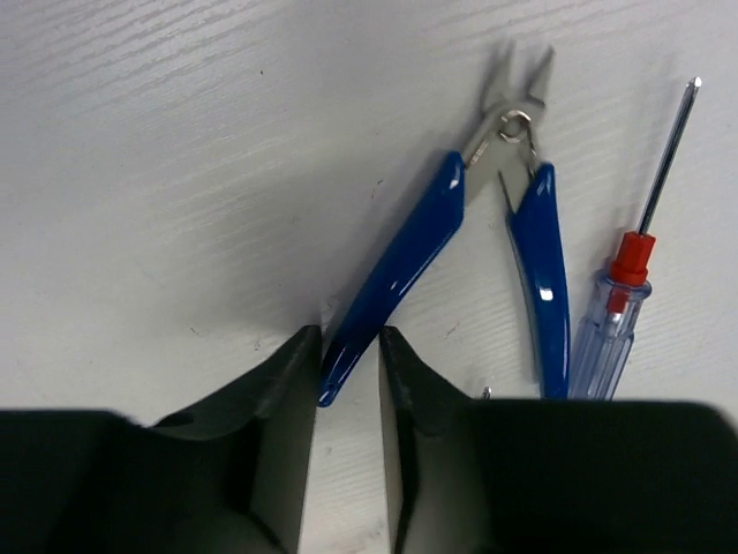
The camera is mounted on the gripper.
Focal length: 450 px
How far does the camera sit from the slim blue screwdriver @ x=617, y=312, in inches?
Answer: Its depth is about 5.8 inches.
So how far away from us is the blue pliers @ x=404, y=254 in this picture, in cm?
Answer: Its depth is about 13.3 centimeters.
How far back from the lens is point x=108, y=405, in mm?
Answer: Around 153 millimeters.
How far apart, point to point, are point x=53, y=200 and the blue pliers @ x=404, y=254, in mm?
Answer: Estimated: 97 millimeters.
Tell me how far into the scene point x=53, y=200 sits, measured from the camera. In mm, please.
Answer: Point x=53, y=200 sits about 119 millimeters away.
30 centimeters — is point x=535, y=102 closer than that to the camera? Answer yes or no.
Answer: Yes
